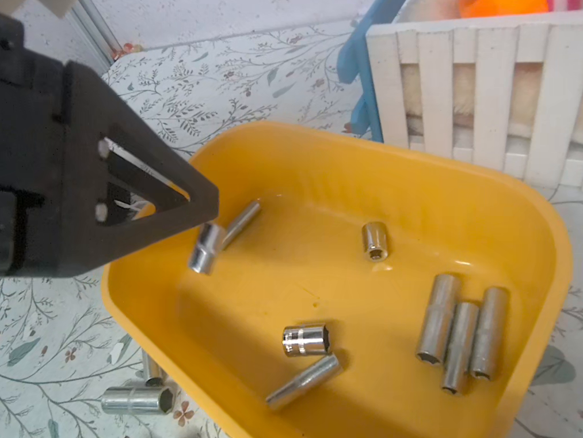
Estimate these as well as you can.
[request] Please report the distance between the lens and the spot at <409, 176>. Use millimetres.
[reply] 231 mm
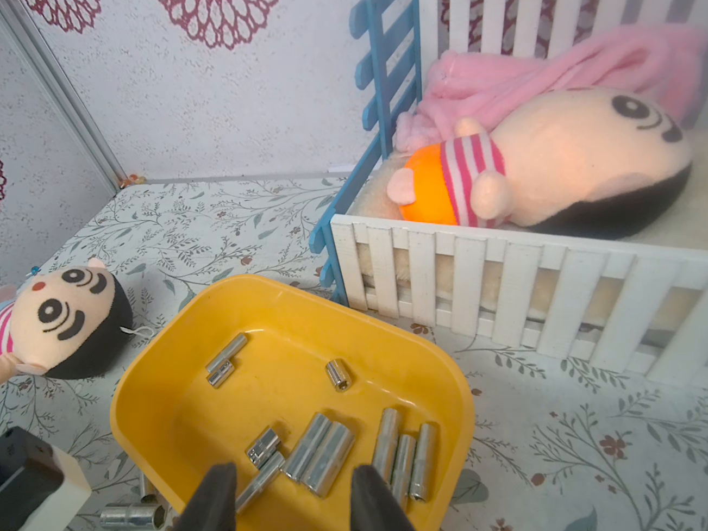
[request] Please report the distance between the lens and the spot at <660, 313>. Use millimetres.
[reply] 252 mm
